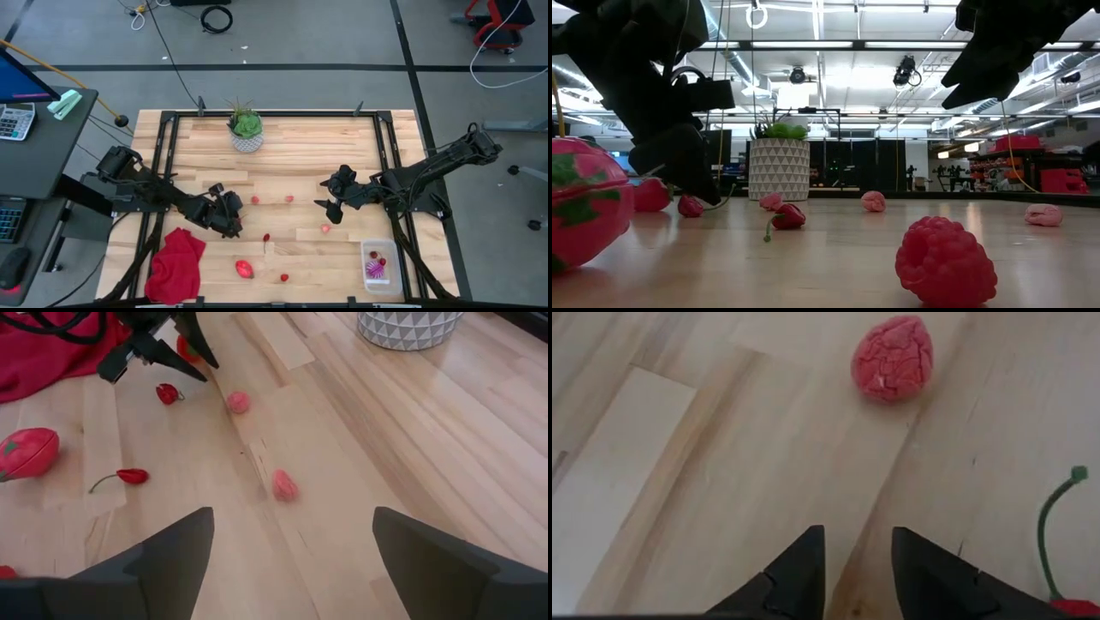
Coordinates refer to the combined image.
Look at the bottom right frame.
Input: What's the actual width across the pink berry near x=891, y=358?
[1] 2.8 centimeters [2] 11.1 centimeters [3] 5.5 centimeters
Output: 1
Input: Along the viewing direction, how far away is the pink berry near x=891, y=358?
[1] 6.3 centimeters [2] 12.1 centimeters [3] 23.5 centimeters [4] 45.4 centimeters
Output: 2
